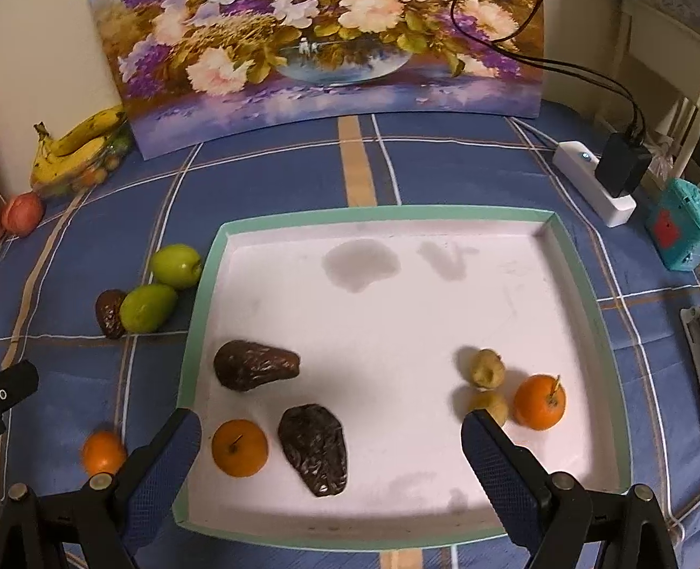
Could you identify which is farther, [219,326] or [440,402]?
[219,326]

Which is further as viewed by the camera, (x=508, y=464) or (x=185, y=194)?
(x=185, y=194)

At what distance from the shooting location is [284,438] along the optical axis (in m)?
0.163

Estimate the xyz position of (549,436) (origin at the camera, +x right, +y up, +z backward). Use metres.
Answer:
(0.136, -0.096, -0.174)

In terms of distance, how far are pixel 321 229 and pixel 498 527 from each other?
0.250 meters

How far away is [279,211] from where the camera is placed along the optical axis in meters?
0.293

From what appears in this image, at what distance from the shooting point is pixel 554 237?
246 mm

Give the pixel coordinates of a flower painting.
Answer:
(324, 30)

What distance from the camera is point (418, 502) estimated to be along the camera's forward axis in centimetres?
16.1

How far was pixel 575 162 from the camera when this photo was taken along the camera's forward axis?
29.7 cm

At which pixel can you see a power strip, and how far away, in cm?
(594, 180), 27.8 cm

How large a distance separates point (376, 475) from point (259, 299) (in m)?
0.152

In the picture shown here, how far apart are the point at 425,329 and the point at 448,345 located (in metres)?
0.019

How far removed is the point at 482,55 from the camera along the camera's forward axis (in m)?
0.330

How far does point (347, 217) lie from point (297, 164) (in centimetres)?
11.9

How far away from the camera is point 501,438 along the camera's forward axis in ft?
0.268

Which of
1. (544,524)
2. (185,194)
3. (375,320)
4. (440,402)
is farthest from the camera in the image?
(185,194)

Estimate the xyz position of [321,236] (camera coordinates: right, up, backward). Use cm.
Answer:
(-2.3, 4.0, -27.0)

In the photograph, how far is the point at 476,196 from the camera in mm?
292
